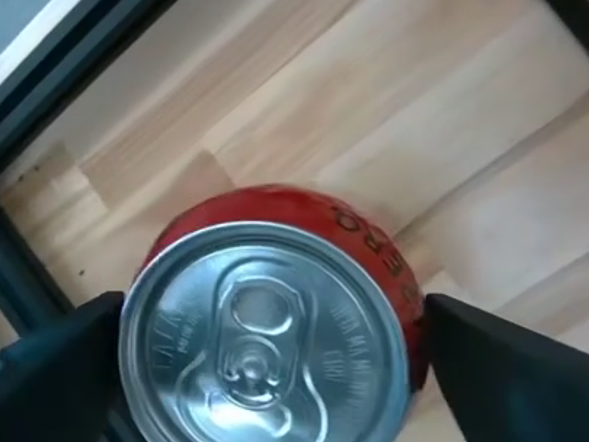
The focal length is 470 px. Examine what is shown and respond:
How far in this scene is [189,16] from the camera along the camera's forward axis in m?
0.194

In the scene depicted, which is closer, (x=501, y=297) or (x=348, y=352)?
(x=348, y=352)

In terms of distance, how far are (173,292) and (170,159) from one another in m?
0.122

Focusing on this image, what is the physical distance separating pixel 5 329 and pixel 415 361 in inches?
8.06

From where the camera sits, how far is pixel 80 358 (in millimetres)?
75

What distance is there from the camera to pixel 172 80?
19.7 cm

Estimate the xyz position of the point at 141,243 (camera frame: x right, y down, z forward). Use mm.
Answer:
(-69, 10, 205)

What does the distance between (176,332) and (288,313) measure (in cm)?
2.3

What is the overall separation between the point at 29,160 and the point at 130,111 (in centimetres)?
5.6

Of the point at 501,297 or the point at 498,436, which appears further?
the point at 501,297

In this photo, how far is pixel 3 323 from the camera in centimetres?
21.2

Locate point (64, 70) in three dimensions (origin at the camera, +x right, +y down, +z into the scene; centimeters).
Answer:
(-9.8, -6.4, 19.0)

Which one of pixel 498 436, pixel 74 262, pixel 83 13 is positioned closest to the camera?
pixel 498 436

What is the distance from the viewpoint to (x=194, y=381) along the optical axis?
0.299ft

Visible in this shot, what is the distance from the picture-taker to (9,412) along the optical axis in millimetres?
55

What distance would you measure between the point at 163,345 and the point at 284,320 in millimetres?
25

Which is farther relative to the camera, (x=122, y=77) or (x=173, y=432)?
(x=122, y=77)

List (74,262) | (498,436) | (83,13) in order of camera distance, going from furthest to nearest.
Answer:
(74,262)
(83,13)
(498,436)

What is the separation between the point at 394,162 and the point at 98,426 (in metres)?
0.145

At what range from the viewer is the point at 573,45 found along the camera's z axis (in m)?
0.182

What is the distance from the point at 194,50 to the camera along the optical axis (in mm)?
195

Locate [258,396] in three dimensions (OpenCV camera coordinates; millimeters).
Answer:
(-7, 34, 90)

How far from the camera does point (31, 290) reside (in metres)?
0.198
